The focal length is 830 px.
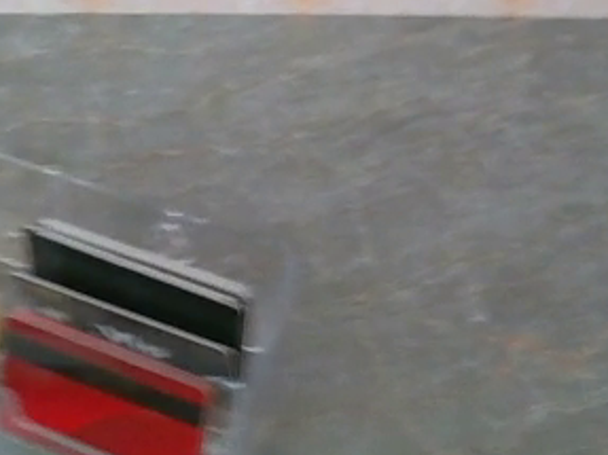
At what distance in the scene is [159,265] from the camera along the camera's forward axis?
0.29 m

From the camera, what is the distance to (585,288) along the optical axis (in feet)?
1.37

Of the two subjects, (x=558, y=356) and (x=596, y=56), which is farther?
(x=596, y=56)

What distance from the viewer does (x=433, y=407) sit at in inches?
14.66

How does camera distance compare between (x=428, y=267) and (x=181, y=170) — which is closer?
(x=428, y=267)

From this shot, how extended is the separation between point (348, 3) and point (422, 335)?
25.7 cm

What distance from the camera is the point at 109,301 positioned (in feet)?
0.99

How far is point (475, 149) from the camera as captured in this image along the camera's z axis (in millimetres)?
478

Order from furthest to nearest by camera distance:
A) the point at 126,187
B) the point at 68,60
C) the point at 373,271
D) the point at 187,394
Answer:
the point at 68,60 → the point at 126,187 → the point at 373,271 → the point at 187,394

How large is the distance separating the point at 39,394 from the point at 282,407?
10.7cm

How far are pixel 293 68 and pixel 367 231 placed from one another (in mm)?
137

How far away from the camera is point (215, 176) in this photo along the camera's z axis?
0.46 meters

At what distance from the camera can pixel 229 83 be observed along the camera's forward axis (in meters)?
0.51

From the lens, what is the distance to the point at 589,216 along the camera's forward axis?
17.66 inches

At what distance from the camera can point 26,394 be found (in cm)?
31.7

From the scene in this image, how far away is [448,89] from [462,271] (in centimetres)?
14.1

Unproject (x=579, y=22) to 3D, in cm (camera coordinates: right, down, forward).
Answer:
(18.8, -14.1, 56.3)

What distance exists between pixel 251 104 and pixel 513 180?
16.0 centimetres

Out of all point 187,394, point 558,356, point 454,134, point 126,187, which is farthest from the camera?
point 454,134

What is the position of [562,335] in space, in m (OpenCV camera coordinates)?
(0.122, 0.051, 0.399)

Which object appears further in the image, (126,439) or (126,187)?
(126,187)

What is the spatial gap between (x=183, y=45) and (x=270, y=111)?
0.280 feet

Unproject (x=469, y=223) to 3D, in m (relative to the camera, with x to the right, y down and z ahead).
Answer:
(0.087, -0.003, 0.442)
